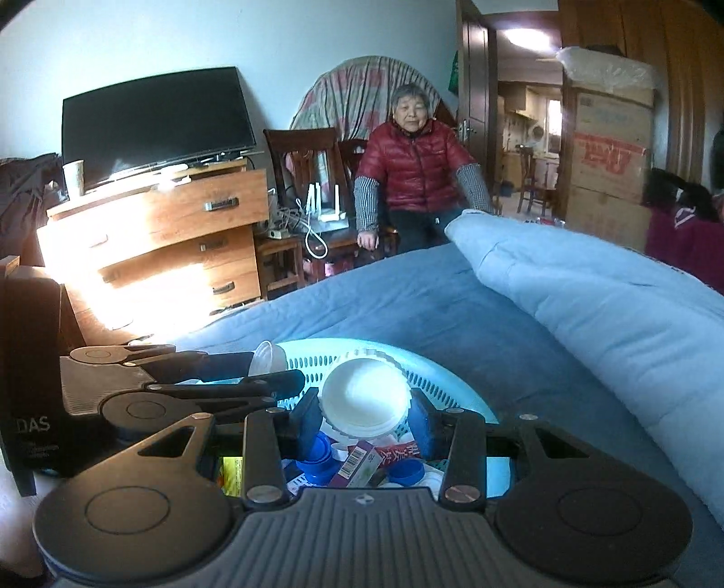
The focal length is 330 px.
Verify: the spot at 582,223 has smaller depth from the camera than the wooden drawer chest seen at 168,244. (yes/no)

No

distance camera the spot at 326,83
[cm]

Approximately 157.1 cm.

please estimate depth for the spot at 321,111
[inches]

I'd say 64.1 in.

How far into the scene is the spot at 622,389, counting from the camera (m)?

Looks like 0.459 m.

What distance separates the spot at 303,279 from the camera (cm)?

Roughly 160.7 cm.

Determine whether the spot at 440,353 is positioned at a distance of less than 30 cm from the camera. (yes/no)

No

